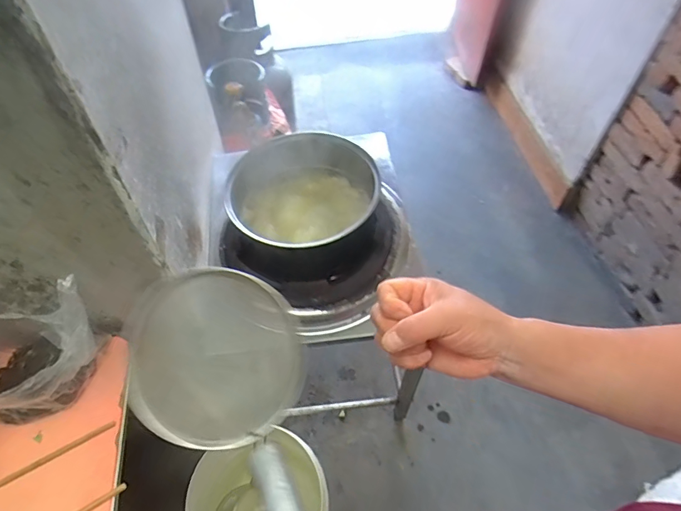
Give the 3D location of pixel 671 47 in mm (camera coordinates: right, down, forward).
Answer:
(863, -545, 1226)

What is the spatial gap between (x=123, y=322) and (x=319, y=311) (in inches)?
13.29

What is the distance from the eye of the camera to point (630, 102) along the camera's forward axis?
1.402 metres

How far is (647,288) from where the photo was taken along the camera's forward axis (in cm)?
144.7

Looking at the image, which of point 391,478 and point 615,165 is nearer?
point 391,478

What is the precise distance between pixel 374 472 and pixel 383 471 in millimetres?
26

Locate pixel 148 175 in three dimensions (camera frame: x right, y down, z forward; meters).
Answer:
(-0.272, -0.113, 0.594)

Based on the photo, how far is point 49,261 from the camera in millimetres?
569

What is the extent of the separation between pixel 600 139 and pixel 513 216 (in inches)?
15.28

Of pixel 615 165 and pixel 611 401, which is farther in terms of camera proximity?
pixel 615 165

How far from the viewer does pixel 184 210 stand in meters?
0.759

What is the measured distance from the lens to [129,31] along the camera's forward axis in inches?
22.72

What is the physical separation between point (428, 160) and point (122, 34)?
162.2cm

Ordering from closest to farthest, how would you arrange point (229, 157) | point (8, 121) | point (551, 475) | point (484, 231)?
point (8, 121)
point (229, 157)
point (551, 475)
point (484, 231)

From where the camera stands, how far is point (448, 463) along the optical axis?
128.4cm

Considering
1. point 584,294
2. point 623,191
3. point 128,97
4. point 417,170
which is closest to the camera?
point 128,97

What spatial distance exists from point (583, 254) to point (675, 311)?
0.370m

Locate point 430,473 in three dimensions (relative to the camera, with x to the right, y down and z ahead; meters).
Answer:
(0.255, 0.626, 1.279)

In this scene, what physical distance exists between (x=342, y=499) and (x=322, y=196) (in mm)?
886

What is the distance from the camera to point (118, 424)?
643 millimetres

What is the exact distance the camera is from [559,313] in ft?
5.410

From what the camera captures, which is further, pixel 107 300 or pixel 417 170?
pixel 417 170

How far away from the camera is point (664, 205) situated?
1.302 meters
